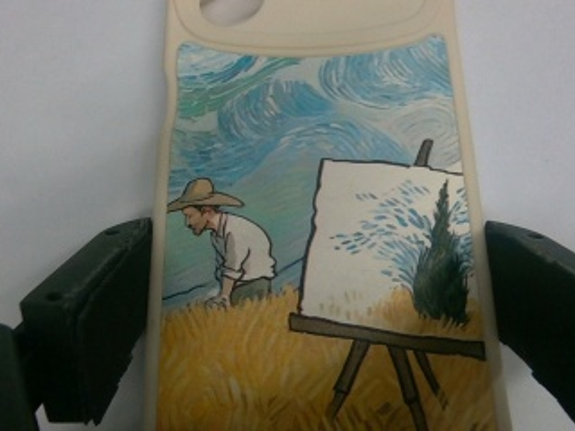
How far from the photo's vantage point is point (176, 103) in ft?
0.307

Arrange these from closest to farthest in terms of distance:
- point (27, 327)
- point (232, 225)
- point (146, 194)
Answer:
point (27, 327) → point (232, 225) → point (146, 194)

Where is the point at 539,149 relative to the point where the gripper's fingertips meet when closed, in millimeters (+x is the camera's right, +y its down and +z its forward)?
(67, -27, 2)

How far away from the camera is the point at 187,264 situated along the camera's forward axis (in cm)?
8.2

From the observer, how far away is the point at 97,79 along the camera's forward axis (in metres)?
0.120

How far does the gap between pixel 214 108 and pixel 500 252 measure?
7.1 cm

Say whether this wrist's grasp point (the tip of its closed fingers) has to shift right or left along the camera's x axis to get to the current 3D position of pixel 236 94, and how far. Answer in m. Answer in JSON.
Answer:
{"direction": "left", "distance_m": 0.020}

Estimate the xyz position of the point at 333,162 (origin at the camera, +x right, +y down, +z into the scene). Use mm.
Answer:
(10, -12, 87)

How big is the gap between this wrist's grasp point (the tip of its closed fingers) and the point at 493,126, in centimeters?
6.4

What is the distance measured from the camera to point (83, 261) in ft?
0.235

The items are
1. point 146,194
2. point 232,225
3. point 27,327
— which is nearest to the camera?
point 27,327

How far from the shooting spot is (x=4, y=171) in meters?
0.113

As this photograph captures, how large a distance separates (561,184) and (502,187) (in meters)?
0.018

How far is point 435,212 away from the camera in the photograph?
84mm

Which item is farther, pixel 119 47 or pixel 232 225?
pixel 119 47

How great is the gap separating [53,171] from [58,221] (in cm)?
1.6

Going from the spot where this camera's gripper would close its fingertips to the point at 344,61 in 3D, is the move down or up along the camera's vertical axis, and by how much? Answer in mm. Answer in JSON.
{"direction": "up", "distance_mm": 45}

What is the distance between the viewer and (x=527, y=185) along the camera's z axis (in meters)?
0.113

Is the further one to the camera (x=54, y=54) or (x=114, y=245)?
(x=54, y=54)

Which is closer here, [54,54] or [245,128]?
[245,128]

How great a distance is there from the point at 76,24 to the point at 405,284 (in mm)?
128

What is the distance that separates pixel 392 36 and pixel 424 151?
32 millimetres

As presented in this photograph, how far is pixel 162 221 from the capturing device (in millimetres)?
85

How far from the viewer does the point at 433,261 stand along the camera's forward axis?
0.266 ft

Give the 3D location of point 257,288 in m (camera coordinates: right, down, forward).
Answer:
(-0.006, 0.015, 0.080)

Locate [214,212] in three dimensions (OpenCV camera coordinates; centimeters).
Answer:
(-1.6, -0.1, 8.5)

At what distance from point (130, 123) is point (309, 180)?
64 mm
